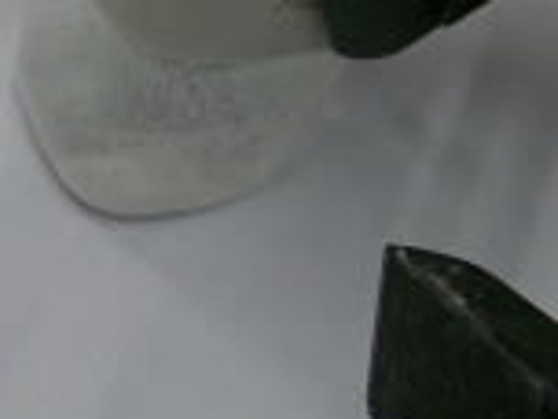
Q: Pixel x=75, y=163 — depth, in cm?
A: Close to 21.8 cm.
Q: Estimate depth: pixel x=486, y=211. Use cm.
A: Roughly 27.6 cm from the viewpoint.
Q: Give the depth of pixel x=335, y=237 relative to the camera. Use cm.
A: Roughly 24.8 cm.
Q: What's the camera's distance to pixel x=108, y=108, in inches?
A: Maybe 8.3 in.
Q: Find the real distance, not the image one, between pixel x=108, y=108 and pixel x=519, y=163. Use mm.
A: About 149 mm apart.
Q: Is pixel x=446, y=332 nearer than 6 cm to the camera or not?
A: no
